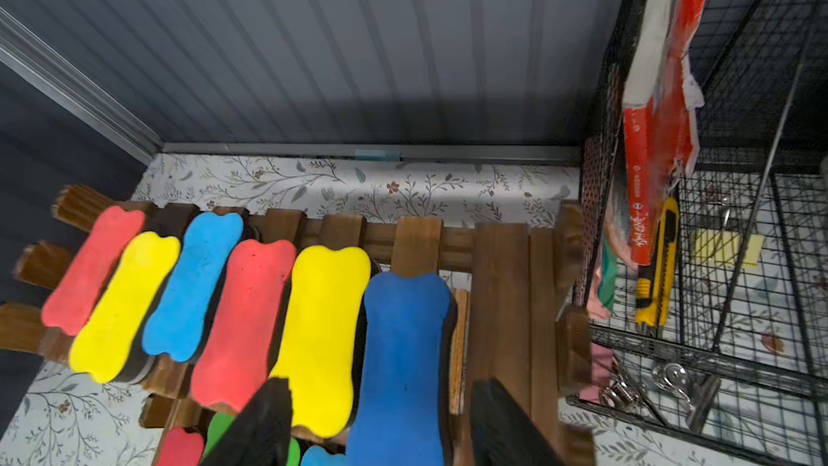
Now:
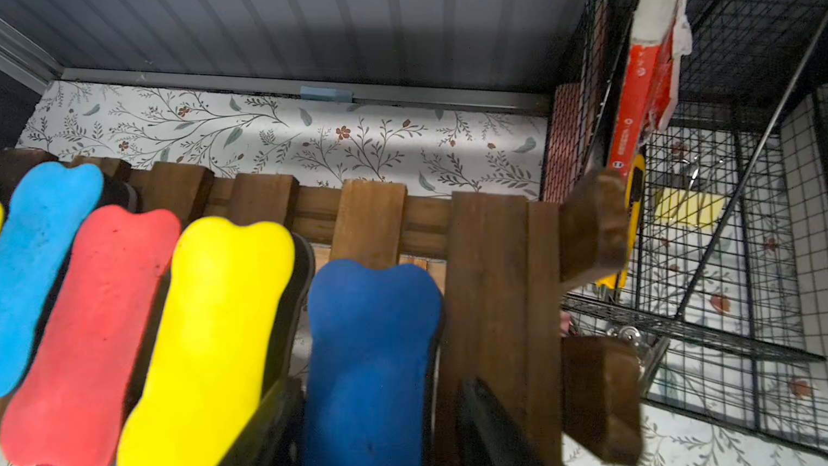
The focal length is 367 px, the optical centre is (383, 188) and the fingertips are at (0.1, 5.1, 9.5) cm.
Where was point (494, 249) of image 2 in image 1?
[505, 263]
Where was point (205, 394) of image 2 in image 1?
[318, 357]
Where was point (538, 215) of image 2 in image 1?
[537, 236]
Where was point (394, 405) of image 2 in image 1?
[421, 362]
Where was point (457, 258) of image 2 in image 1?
[479, 270]
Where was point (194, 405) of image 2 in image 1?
[311, 364]
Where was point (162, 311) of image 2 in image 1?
[287, 305]
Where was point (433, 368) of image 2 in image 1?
[449, 339]
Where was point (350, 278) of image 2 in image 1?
[392, 283]
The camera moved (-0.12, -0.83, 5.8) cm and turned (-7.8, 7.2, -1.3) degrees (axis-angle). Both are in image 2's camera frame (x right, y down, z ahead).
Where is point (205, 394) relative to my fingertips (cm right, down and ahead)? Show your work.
Match in image 1: (318, 357)
Lens distortion: small
Corrected for the turn = (318, 357) rotated by (7.8, -7.2, 1.3) degrees = (270, 302)
Disparity in y = 302 - 394 = -92 px
Pixels from centre = 302 - 188 = 114 px
Depth = (focal length * move down - pixels from centre * move ahead) / disparity = (367 * (-0.83) - 114 * 5.8) / (-92) = (-304.61 - 661.2) / (-92) = -965.81 / (-92) = 10.5 cm
Right of the camera: about -5.1 cm
Down from the camera: about 5.5 cm
Offset = (right, down, depth) - fingertips = (-5.1, 5.5, 10.5) - (0.1, 5.1, 9.5) = (-5.2, 0.4, 1.0) cm
Between the fingers? no
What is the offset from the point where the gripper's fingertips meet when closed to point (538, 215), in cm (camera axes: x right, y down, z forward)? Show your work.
Match in image 1: (537, 236)
Lens distortion: small
Corrected for the turn = (537, 236) rotated by (7.8, -7.2, 1.3) degrees = (484, 188)
Disparity in x = 484 - 538 = -54 px
Pixels from centre = 484 - 383 = 101 px
Depth = (focal length * move right - pixels from centre * move ahead) / disparity = (367 * (-0.12) - 101 * 5.8) / (-54) = (-44.04 - 585.8) / (-54) = -629.84 / (-54) = 11.7 cm
Right of the camera = (x - centre x) * depth / focal length = (538 - 383) * 11.7 / 367 = 4.9 cm
Down from the camera = (y - centre y) * depth / focal length = (215 - 188) * 11.7 / 367 = 0.9 cm
Offset = (right, down, depth) - fingertips = (4.9, 0.9, 11.7) - (0.1, 5.1, 9.5) = (4.8, -4.2, 2.2) cm
Between the fingers? no
